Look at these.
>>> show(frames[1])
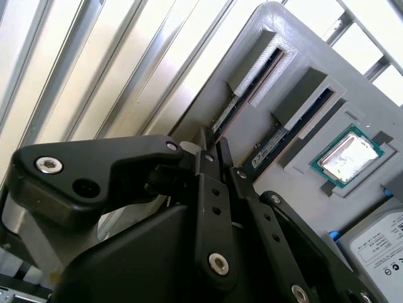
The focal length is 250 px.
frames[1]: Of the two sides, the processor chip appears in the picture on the right.
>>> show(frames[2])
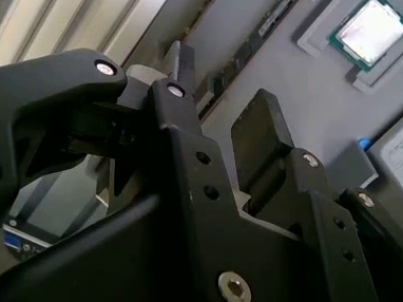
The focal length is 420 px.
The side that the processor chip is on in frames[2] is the right.
